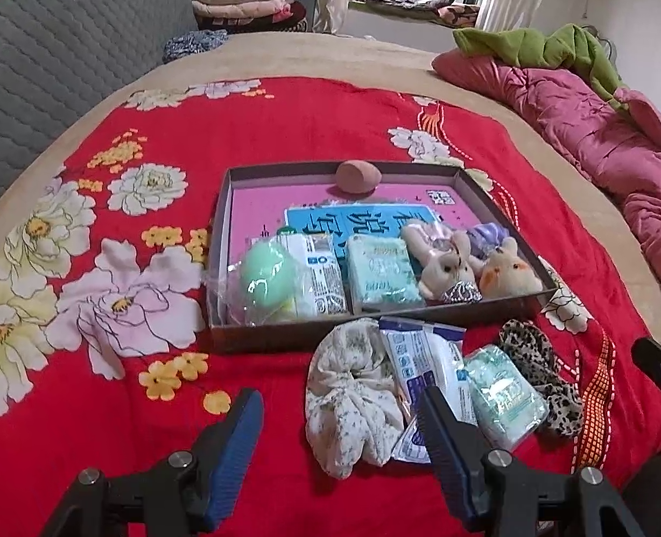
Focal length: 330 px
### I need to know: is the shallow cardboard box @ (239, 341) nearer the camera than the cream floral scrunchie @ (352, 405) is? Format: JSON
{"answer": false}

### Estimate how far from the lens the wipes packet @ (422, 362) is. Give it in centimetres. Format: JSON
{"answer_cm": 21.1}

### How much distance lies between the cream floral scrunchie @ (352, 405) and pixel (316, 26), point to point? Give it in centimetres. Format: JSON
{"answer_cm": 268.1}

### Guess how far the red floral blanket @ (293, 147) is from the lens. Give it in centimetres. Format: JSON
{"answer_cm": 44.8}

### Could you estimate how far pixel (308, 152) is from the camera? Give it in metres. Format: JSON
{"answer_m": 0.444}

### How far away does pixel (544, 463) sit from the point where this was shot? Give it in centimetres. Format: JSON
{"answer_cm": 17.9}

